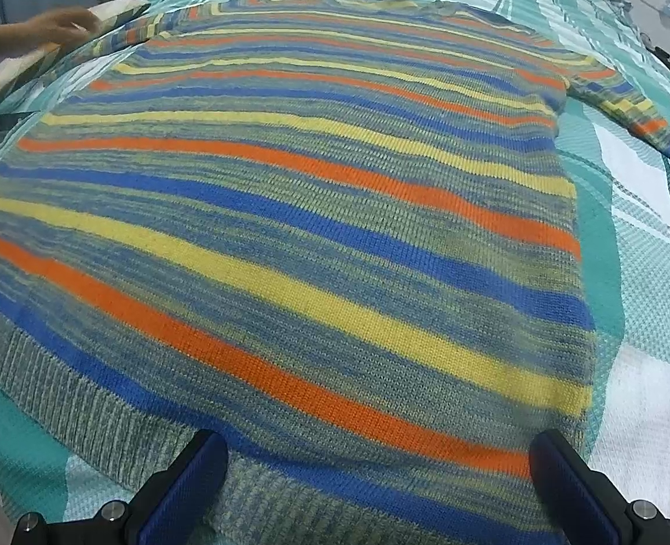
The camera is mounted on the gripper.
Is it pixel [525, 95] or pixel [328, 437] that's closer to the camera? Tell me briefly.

Pixel [328, 437] is in front.

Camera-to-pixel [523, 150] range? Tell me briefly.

About 13.9 centimetres.

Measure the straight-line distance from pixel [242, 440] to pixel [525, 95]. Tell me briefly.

About 22.8 centimetres apart.

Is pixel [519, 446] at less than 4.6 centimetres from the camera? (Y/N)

N

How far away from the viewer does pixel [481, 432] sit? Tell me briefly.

Somewhere near 8.1 centimetres.

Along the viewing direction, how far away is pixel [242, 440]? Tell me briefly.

I'd estimate 8.6 centimetres.

